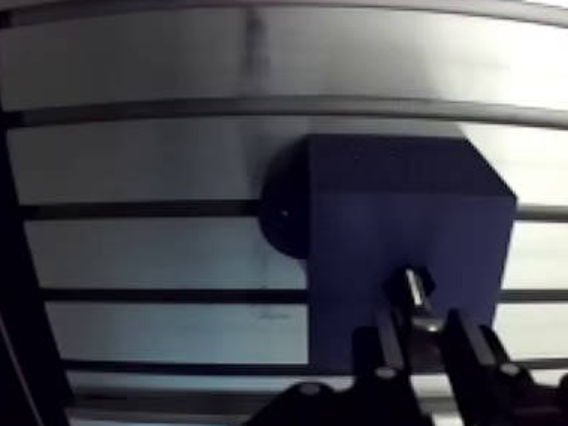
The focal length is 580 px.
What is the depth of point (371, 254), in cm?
20.7
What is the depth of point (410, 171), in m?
0.216
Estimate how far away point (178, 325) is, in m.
0.307
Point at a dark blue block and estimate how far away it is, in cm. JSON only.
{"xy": [413, 202], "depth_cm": 19.8}
